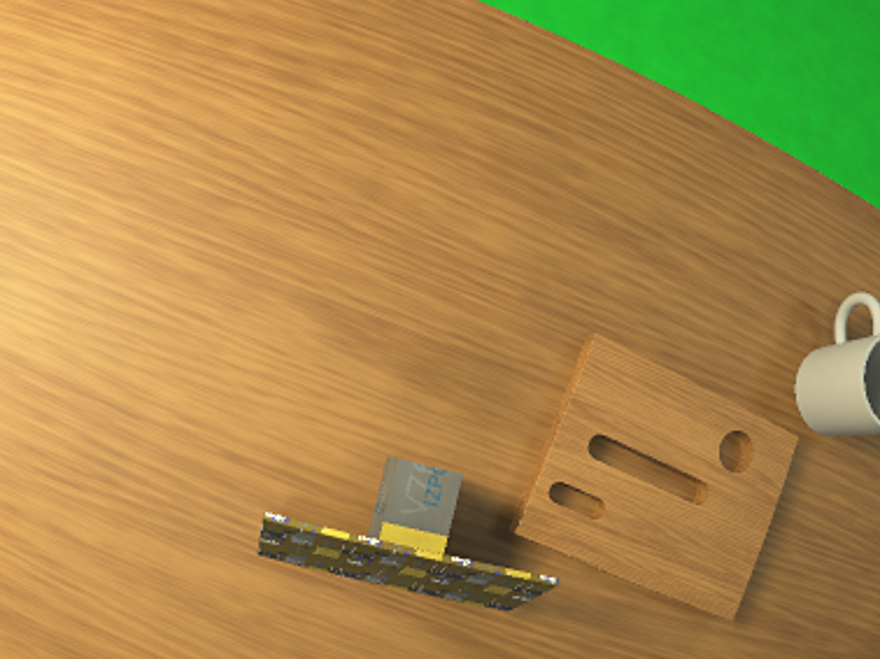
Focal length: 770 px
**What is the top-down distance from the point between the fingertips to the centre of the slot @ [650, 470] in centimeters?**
about 23 cm

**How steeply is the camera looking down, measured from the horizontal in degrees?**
about 76°

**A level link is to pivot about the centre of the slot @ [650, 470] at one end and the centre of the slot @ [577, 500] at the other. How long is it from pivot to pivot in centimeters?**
about 6 cm

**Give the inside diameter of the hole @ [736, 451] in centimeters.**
about 3 cm

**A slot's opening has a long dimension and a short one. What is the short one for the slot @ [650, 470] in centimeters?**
about 2 cm

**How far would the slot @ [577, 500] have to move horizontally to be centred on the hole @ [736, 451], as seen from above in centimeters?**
about 13 cm

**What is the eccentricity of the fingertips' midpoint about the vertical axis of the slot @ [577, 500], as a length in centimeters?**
about 17 cm

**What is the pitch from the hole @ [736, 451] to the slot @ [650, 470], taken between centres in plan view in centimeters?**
about 7 cm

